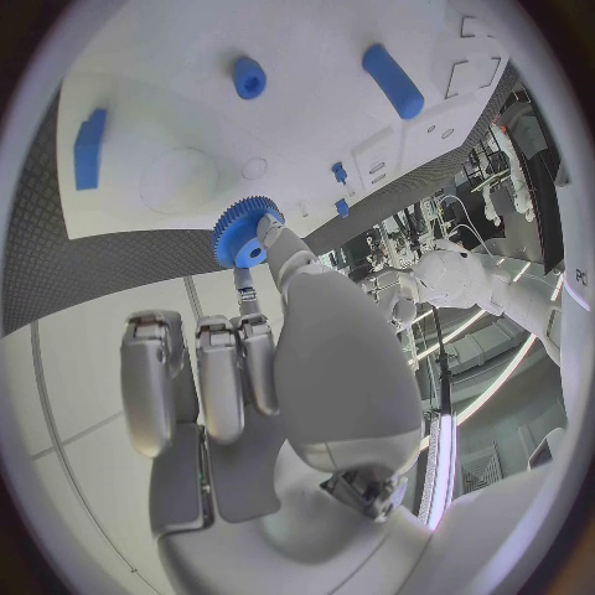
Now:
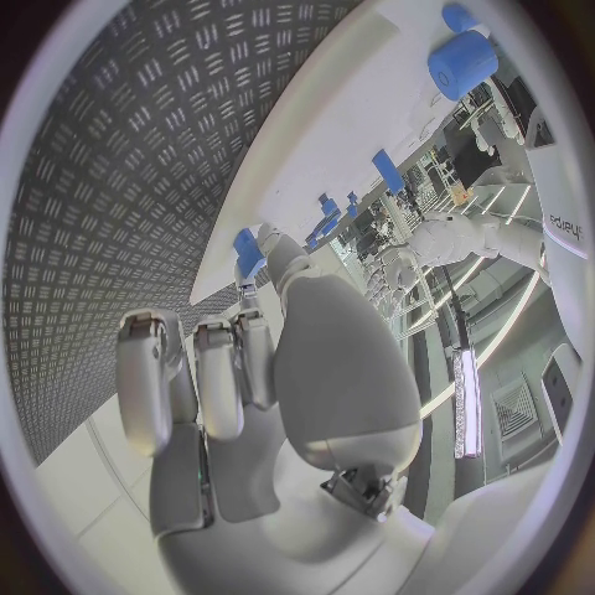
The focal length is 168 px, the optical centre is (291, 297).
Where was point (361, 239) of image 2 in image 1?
[354, 270]
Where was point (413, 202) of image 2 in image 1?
[415, 241]
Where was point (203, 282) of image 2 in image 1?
[82, 196]
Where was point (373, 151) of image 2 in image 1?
[366, 36]
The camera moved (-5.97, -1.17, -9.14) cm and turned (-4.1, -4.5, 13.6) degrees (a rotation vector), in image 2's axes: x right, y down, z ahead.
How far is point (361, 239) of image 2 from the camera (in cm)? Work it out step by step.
Match in image 1: (354, 270)
Lens distortion: too large to triangulate
Estimated depth ≈ 191.7 cm
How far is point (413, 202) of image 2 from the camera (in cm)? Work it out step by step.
Match in image 1: (415, 241)
Lens distortion: too large to triangulate
Estimated depth ≈ 68.1 cm
